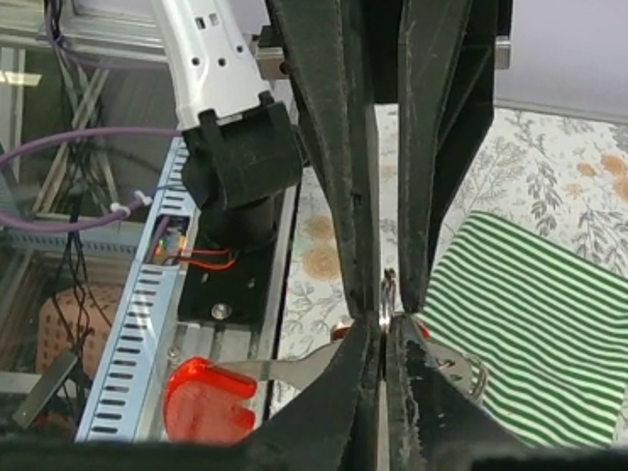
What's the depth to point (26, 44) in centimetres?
79.4 centimeters

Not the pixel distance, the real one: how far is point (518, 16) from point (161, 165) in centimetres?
43.4 centimeters

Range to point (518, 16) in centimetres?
74.8 centimeters

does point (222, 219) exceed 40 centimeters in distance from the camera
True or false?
true

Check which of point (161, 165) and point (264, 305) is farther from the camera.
point (161, 165)

